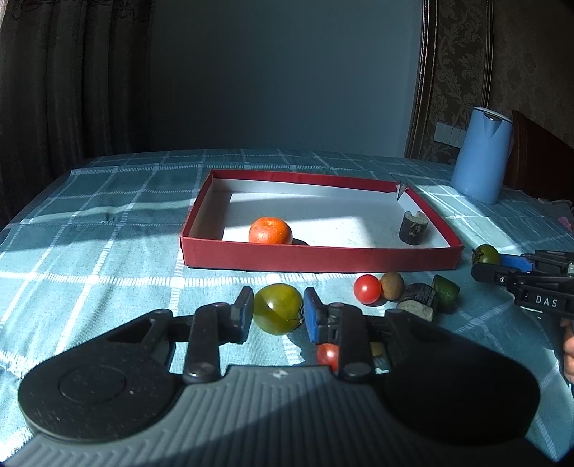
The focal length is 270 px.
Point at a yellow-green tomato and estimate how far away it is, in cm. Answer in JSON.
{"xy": [278, 304], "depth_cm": 15.2}
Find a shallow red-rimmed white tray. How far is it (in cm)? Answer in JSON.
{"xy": [349, 219], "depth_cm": 36.2}
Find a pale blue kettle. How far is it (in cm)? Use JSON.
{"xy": [483, 156], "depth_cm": 49.8}
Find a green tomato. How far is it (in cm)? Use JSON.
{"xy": [485, 253], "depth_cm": 20.7}
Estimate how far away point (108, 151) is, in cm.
83.0
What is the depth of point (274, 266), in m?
0.251
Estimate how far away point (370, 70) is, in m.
0.977
